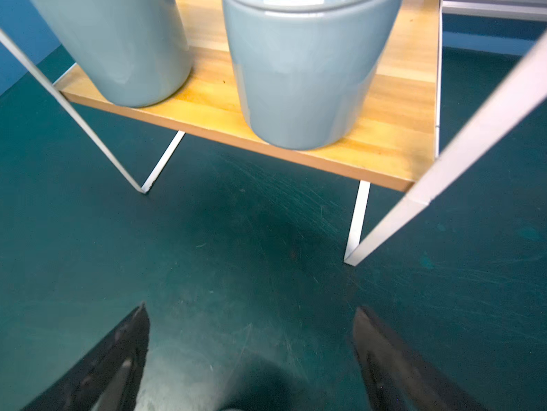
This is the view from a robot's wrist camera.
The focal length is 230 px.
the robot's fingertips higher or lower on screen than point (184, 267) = Lower.
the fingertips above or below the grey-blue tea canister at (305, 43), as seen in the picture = Below.
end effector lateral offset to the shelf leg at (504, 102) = 86 millimeters to the right.
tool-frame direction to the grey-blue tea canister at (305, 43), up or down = Up.
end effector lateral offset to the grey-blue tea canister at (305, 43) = 22 millimeters to the right.
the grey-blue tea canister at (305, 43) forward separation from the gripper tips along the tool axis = 44 millimeters.
